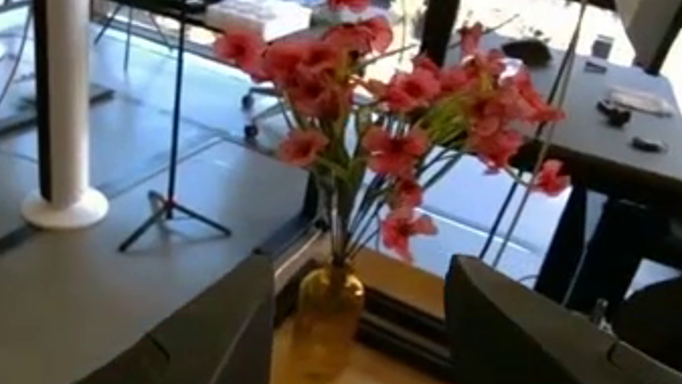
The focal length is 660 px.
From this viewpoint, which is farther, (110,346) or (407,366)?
(110,346)

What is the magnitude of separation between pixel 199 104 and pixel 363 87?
3.02 m

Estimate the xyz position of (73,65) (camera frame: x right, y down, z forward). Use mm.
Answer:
(-835, -395, 1983)

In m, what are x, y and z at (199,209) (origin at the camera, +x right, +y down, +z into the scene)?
(-0.538, 0.063, 2.454)

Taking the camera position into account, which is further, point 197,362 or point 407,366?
point 407,366

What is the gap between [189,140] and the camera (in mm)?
2943

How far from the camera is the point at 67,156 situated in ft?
7.00

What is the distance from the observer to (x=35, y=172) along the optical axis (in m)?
2.44

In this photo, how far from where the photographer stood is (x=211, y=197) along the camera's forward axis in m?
2.55

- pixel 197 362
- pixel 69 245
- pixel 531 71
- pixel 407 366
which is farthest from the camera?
pixel 69 245

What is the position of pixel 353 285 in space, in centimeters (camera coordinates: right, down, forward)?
(1.1, 9.2, 64.9)

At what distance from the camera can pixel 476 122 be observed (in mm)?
472

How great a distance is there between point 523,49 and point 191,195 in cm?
157.6

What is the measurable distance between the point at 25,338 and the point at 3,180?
0.87 metres

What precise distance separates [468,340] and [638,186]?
919mm

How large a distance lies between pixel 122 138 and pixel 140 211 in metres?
0.61

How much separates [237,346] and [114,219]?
2361 mm

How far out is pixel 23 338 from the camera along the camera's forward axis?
1724mm

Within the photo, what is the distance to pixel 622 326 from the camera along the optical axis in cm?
62.3

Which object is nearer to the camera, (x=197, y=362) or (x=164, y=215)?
(x=197, y=362)

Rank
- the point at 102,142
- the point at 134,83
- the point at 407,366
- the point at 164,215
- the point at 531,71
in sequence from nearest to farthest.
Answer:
the point at 407,366, the point at 531,71, the point at 164,215, the point at 102,142, the point at 134,83

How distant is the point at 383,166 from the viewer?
1.513ft

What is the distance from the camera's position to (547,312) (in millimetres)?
83
